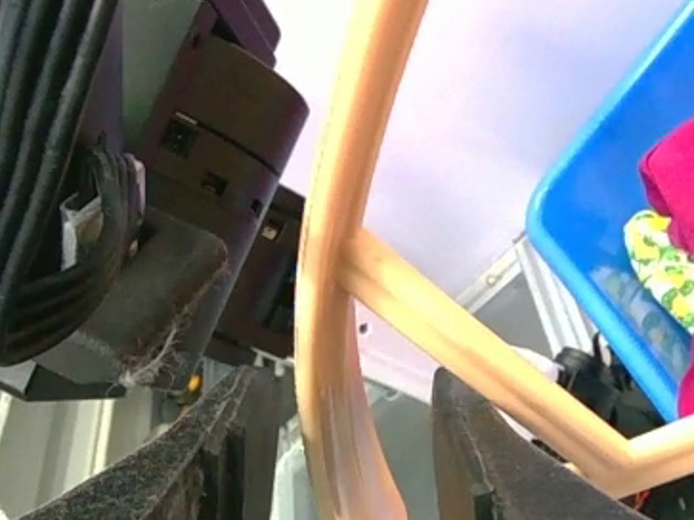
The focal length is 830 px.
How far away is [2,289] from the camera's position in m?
0.097

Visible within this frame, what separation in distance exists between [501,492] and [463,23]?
0.642m

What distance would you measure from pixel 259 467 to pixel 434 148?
661 mm

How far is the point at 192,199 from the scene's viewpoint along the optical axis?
0.159 metres

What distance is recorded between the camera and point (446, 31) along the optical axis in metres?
0.688

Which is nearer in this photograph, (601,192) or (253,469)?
(253,469)

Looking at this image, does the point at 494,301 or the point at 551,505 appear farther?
the point at 494,301

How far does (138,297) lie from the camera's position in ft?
0.481

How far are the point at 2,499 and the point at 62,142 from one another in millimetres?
2580

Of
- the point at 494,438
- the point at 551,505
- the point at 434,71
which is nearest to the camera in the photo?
the point at 551,505

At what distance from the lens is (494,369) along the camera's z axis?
135 millimetres

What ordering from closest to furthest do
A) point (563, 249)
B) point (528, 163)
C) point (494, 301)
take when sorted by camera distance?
1. point (563, 249)
2. point (528, 163)
3. point (494, 301)

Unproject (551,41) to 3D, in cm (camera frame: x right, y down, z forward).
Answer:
(17.4, -18.5, 70.0)

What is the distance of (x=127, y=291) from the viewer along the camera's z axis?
0.146m

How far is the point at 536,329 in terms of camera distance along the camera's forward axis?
0.780 metres

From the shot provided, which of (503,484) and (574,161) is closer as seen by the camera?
(503,484)

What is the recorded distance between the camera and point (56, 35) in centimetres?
8.4

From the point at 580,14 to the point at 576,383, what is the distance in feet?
1.047

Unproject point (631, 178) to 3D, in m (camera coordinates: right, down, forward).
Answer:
(0.226, -0.064, 0.650)

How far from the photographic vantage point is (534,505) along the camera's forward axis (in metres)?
0.082

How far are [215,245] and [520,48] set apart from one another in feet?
1.970

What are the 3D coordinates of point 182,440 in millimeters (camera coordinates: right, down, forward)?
(-21, 23, 105)

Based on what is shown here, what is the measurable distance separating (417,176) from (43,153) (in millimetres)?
707
